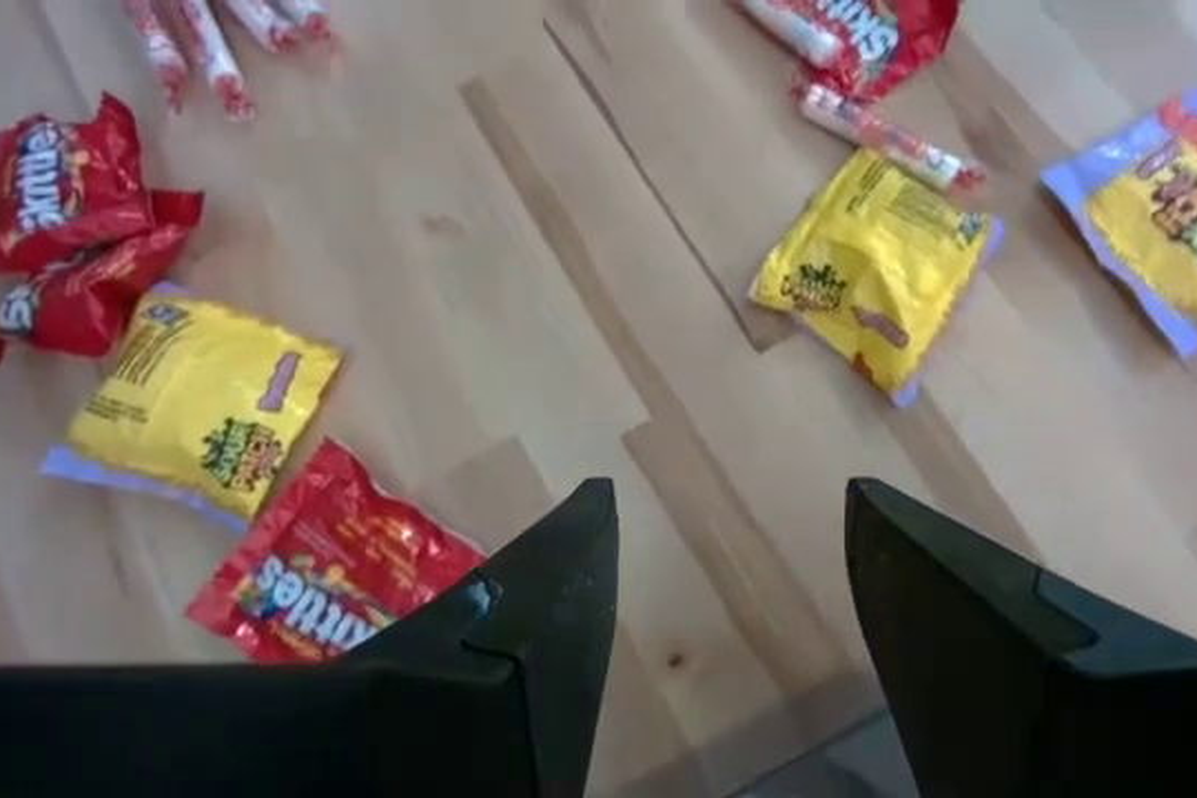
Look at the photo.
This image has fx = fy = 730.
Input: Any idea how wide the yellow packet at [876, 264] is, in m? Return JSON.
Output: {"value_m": 0.063}
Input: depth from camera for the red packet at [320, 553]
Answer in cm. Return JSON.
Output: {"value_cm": 23.8}
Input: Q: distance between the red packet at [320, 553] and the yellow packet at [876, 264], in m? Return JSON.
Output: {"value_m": 0.209}
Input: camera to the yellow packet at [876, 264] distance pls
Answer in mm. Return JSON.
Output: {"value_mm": 243}
